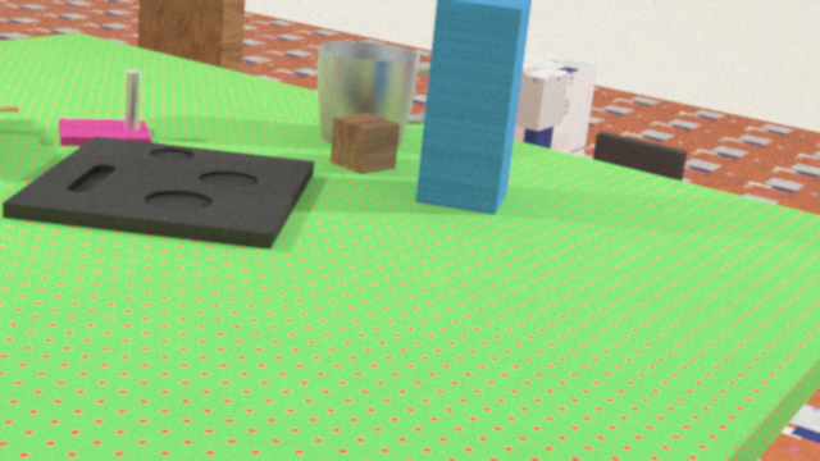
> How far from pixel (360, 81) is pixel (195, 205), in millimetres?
~249 mm
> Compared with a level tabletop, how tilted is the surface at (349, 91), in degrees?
~86 deg
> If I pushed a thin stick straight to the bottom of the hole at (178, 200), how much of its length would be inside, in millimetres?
~4 mm
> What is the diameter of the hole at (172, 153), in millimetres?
~35 mm
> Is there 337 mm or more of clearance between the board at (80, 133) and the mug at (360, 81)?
no
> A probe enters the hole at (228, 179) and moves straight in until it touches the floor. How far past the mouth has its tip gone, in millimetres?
~3 mm
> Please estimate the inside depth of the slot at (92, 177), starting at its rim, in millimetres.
~7 mm
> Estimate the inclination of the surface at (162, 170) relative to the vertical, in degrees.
~90 deg
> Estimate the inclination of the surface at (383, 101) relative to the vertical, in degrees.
~5 deg
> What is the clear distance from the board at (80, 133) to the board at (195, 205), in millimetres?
~6 mm
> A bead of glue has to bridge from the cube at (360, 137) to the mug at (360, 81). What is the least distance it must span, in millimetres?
~18 mm
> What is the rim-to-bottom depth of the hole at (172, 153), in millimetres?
~3 mm
